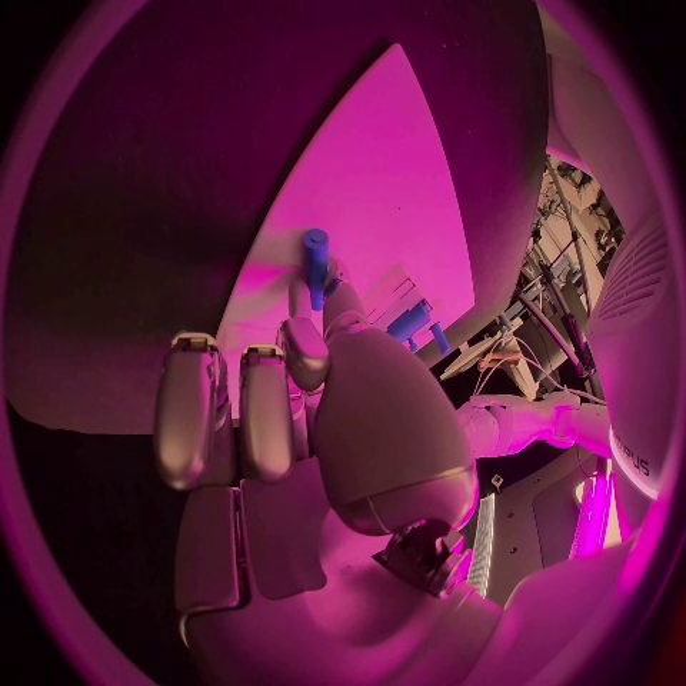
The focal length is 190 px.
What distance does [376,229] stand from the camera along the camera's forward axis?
12.2 cm

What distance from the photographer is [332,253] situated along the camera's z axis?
125 millimetres

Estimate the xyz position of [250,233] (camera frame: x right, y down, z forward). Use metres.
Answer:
(-0.049, -0.049, 0.096)

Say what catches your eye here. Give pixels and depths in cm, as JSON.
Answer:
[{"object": "board", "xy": [399, 172], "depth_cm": 9.3}, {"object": "small blue peg", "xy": [315, 253], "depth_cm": 10.6}]

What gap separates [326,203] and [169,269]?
0.10 metres

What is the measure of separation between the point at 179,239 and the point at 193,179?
0.03 m

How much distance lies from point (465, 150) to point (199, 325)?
0.718 ft

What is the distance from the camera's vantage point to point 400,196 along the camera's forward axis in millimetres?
107

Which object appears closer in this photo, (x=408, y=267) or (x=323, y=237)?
(x=323, y=237)

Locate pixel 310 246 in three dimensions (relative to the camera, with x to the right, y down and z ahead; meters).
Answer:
(-0.015, -0.043, 0.103)

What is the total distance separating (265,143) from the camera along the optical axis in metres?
0.07

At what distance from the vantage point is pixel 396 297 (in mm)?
172

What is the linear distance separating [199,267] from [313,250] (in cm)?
7.1

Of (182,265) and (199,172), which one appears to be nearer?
(199,172)

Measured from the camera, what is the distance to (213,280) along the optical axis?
10.6cm

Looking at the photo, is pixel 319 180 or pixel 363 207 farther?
pixel 363 207

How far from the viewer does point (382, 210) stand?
0.11m

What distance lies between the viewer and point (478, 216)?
0.14 m
